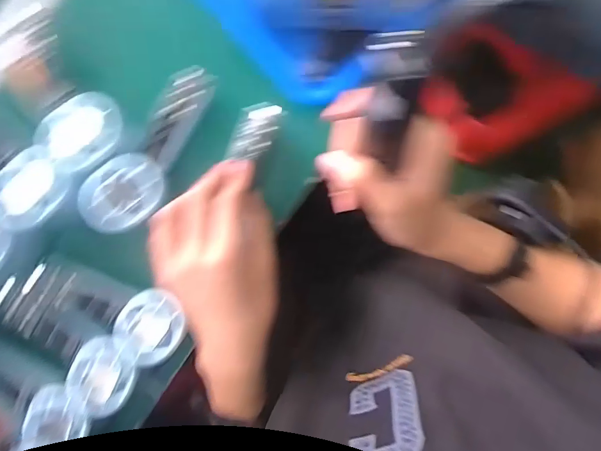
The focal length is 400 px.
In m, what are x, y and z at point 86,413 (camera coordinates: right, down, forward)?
(-0.192, 0.168, 0.359)

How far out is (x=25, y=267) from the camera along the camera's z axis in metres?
0.371

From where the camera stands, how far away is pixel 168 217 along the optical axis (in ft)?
1.080

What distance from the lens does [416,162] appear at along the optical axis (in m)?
0.288

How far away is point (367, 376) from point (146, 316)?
8.26 inches

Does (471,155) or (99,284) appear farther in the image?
(471,155)

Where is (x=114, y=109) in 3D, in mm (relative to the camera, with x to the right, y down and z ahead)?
(-161, -100, 346)

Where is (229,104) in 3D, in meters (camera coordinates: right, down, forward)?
(-0.067, -0.114, 0.376)

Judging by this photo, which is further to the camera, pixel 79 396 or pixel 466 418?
pixel 79 396

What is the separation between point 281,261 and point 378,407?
8.62 inches

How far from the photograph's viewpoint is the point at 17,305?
37.1 centimetres

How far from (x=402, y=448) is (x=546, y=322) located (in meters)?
0.184

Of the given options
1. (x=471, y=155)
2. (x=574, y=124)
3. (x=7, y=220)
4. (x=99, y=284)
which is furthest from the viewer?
(x=471, y=155)

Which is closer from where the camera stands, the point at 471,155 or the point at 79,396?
the point at 79,396

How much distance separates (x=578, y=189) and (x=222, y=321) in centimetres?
107.6

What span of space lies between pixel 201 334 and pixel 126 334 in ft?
0.216

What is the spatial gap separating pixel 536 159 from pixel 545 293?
0.887 meters

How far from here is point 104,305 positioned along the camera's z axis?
0.364 metres

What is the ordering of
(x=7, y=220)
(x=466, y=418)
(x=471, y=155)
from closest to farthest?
1. (x=466, y=418)
2. (x=7, y=220)
3. (x=471, y=155)

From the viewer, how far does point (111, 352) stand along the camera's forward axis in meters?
0.362

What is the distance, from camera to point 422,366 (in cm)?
33.9

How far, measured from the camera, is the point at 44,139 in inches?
13.62

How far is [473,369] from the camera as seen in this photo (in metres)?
0.302
